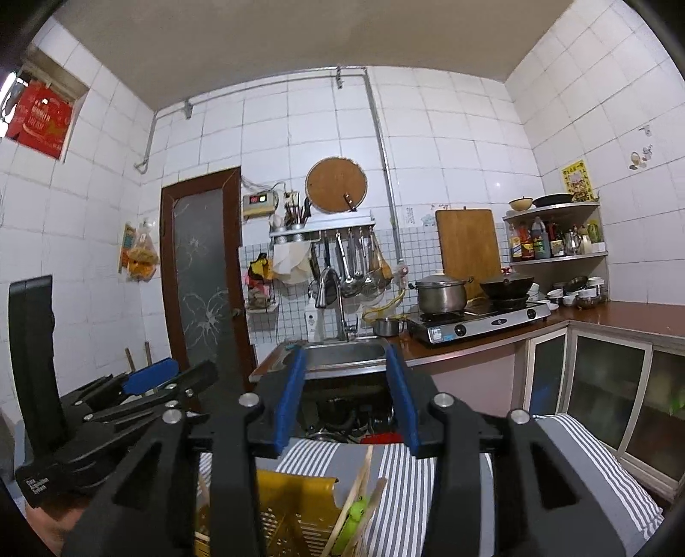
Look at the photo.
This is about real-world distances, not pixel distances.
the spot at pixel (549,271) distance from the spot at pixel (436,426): 205 centimetres
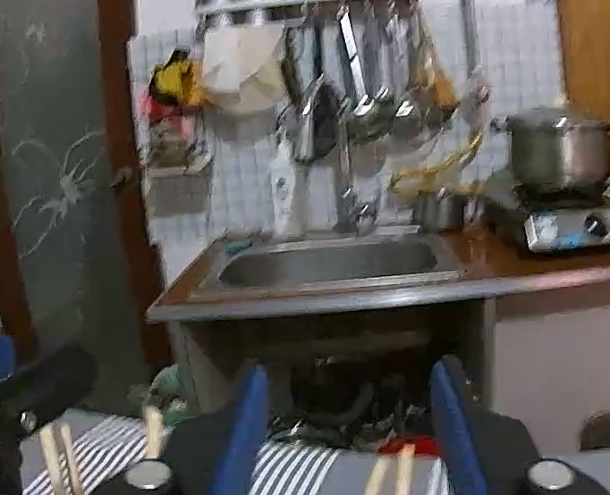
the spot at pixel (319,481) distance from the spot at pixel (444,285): 56 centimetres
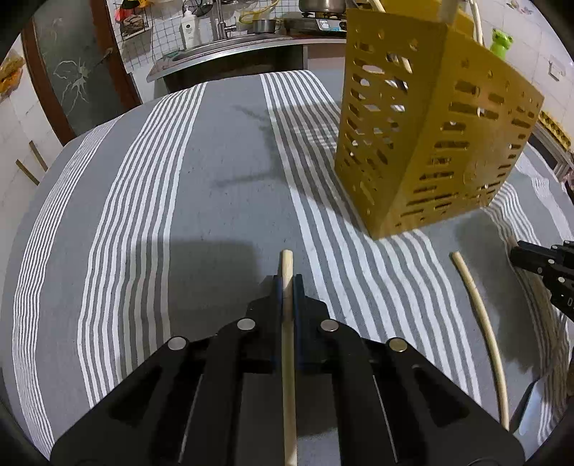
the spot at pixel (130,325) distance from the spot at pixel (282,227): 12 centimetres
